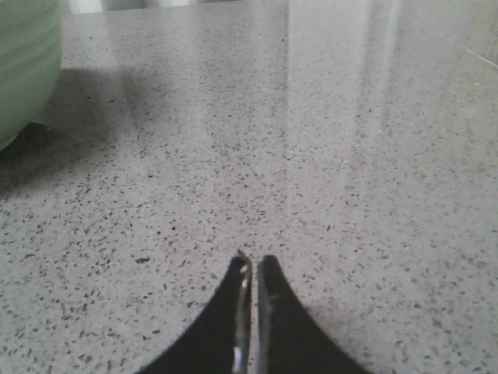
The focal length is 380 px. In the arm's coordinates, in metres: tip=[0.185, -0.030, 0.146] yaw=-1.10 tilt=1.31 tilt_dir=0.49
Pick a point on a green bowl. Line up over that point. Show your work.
Green bowl: at (29, 22)
Going straight down, the gripper lands at: (263, 352)
Error right in the picture ≈ -0.112 m
Error up in the picture ≈ 0.140 m
Picture right, in the arm's axes = (cos(yaw), sin(yaw)) = (cos(-1.10), sin(-1.10)) = (0.454, -0.891)
Picture up, in the arm's axes = (-sin(yaw), cos(yaw)) = (0.891, 0.454)
Move = error right × picture right + error up × picture up = -0.112 × (0.454, -0.891) + 0.140 × (0.891, 0.454) = (0.074, 0.163) m
Goal = tip + move = (0.185, -0.030) + (0.074, 0.163) = (0.259, 0.133) m
Length of the move = √(0.074² + 0.163²) = 0.179 m
Already lined up (within 0.02 m)? 0.179 ≥ 0.02, so no
